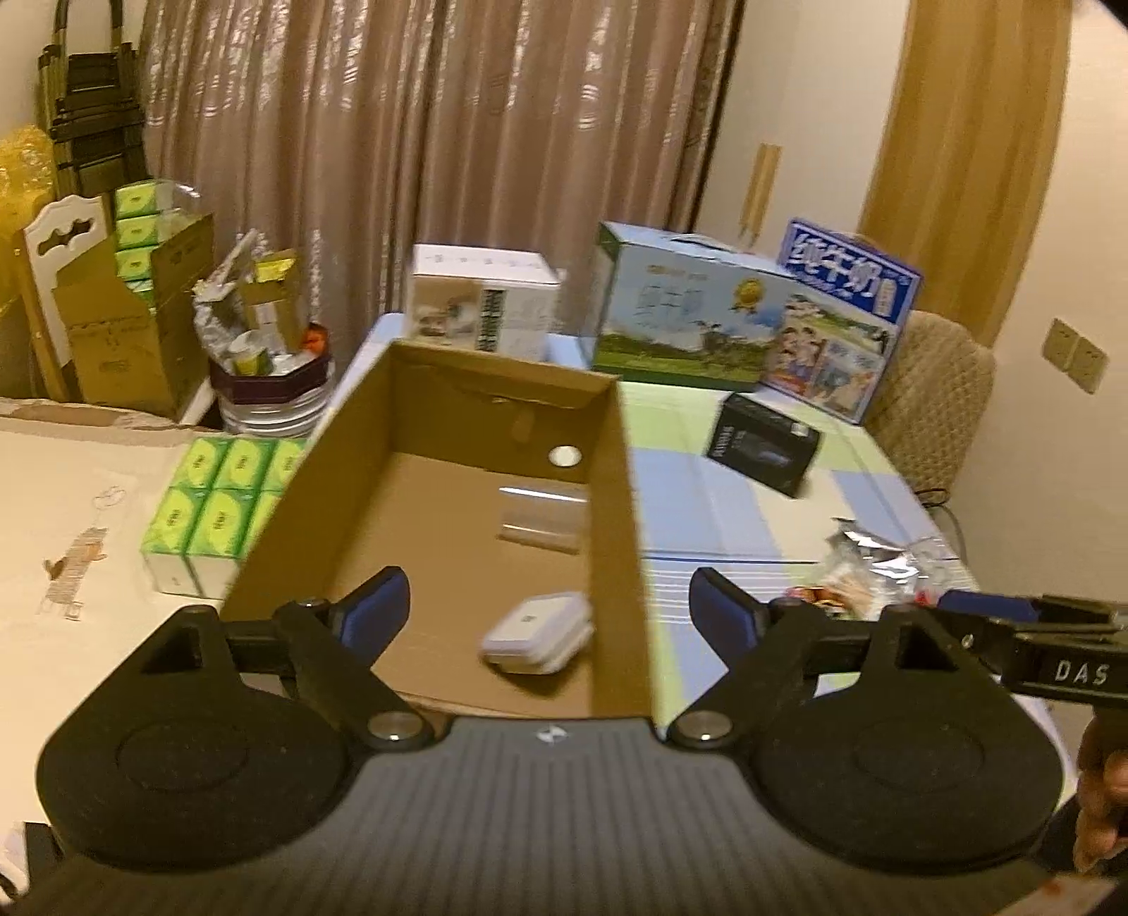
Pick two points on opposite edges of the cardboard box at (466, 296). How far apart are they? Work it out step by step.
Actual size ~ 18.6 cm
Endpoints: (408, 287), (555, 310)
Size in pixels = sqrt((555 - 408)**2 + (310 - 287)**2) = 149 px
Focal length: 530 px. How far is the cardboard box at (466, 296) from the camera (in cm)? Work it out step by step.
Distance from the camera = focal length * actual size / size in pixels = 530 * 18.6 / 149 = 66.2 cm
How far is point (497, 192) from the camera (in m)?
1.41
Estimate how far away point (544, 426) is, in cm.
49.0
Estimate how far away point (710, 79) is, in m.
1.20
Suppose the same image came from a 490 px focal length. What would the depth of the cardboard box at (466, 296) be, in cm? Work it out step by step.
Distance from the camera = focal length * actual size / size in pixels = 490 * 18.6 / 149 = 61.2 cm
